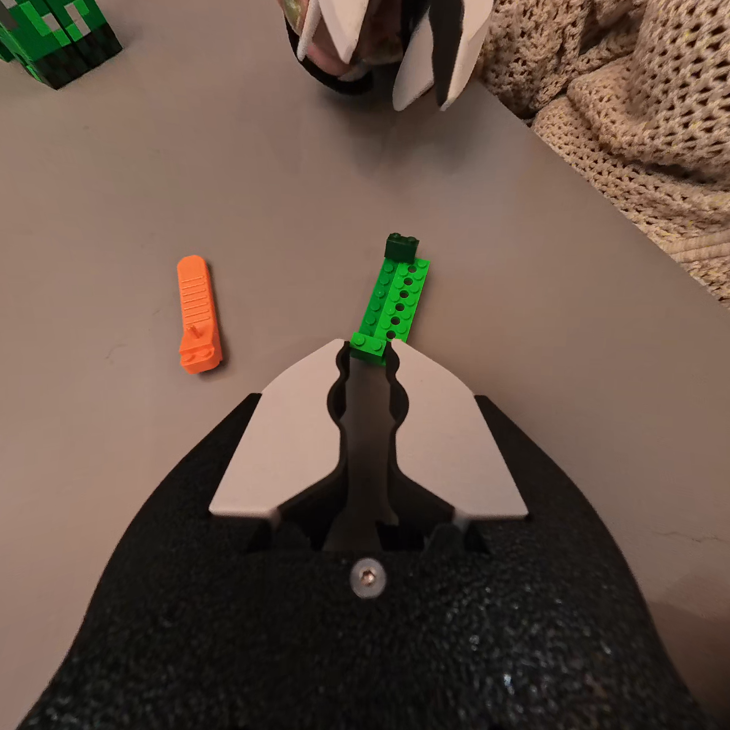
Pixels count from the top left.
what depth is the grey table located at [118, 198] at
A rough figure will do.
I'd estimate 8 inches.
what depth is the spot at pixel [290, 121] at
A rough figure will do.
I'd estimate 9 inches.
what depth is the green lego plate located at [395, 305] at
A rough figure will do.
I'd estimate 6 inches.
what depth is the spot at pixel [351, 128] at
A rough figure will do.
I'd estimate 9 inches.
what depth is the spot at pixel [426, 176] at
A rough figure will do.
I'd estimate 8 inches.
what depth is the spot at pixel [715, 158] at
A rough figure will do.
I'd estimate 7 inches.
